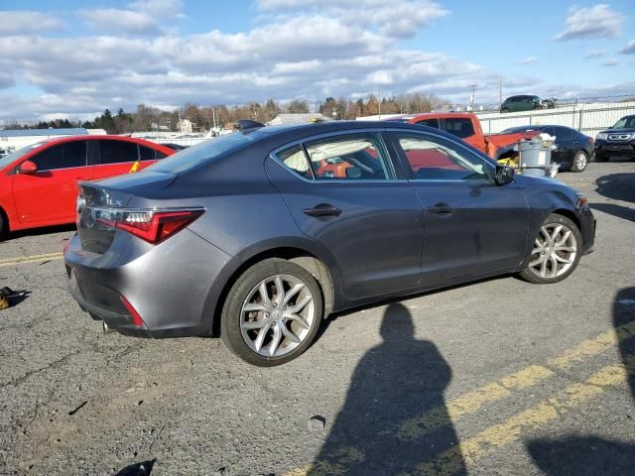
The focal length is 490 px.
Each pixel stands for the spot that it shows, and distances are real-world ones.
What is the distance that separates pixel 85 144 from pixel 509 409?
25.4ft

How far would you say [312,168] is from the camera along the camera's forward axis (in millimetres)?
3494

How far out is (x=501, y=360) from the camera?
3.30m

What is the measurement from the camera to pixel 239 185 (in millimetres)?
3188

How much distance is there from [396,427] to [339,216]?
4.76 feet

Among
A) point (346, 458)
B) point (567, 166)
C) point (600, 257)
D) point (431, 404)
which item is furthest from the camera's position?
point (567, 166)

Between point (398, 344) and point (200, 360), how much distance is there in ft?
4.70

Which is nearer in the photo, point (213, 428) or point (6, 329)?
point (213, 428)

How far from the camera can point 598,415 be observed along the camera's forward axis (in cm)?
265

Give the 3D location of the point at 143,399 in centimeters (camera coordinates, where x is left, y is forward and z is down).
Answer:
(107, 298, 99)

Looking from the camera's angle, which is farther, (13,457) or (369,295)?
(369,295)

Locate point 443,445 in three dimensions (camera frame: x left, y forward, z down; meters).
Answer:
(-0.63, 2.46, 1.05)

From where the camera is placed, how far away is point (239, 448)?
2486 millimetres

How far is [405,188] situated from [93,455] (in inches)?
106

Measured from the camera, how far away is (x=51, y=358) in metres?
3.51

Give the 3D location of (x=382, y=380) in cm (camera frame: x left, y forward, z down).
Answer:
(-41, 310, 91)

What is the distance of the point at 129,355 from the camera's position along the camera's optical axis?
3566 mm

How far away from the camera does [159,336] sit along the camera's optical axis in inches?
119

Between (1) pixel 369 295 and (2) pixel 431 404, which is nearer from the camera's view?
(2) pixel 431 404

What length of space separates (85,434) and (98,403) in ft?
1.07

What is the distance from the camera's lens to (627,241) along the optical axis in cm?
638

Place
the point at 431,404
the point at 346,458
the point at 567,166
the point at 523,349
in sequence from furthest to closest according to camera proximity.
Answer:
the point at 567,166
the point at 523,349
the point at 431,404
the point at 346,458

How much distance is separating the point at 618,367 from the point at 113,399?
126 inches
